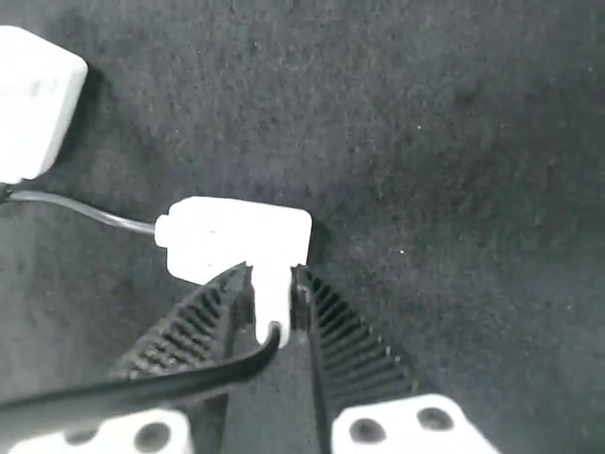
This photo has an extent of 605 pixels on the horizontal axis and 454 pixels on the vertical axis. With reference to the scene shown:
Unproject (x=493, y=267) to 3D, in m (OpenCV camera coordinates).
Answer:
(0.070, 0.016, 0.153)

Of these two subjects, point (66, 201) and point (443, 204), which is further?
point (66, 201)

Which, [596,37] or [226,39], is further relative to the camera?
[226,39]

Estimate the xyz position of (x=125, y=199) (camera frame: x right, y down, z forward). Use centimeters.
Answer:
(-7.1, -0.9, 17.9)

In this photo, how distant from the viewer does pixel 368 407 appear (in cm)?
7.8

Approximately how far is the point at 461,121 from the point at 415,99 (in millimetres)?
17

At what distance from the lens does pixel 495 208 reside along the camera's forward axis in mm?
149

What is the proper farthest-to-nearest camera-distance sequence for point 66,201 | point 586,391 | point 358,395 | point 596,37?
point 66,201 > point 586,391 > point 596,37 > point 358,395

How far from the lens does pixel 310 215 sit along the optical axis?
0.163 m

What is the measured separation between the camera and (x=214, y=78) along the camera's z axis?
0.162m

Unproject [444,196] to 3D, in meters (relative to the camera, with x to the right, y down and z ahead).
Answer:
(0.052, -0.009, 0.152)

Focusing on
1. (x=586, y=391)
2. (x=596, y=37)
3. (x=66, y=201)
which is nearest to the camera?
(x=596, y=37)

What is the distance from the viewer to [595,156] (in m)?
0.140

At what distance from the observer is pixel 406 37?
0.476 feet

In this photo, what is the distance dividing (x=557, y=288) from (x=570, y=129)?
0.054 metres

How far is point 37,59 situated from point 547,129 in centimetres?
17.8

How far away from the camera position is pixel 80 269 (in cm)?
19.0

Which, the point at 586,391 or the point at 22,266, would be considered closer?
the point at 586,391

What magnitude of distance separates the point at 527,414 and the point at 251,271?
120mm

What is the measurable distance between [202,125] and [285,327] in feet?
0.291

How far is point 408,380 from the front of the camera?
0.286 feet

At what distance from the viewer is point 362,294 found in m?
0.165

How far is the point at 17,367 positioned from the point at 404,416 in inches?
8.17
